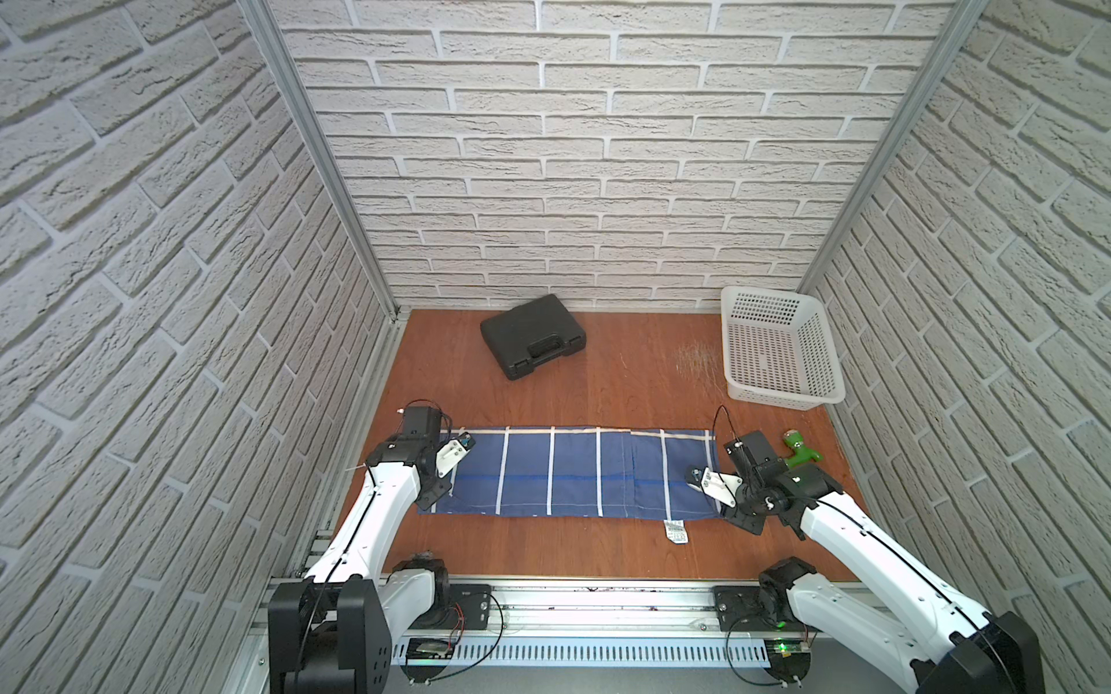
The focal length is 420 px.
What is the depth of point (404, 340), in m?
1.17
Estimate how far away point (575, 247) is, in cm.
110.7
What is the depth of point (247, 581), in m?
0.72
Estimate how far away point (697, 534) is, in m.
0.84
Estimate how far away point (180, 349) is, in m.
0.58
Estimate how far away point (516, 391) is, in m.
1.06
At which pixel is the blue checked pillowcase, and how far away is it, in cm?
(565, 471), 92.2 cm
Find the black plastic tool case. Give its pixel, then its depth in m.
(530, 333), 1.132 m
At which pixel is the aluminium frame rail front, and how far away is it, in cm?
(488, 613), 74.6 cm
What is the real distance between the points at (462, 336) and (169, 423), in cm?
66.1
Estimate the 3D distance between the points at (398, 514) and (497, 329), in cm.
66.0
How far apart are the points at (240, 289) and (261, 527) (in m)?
0.42
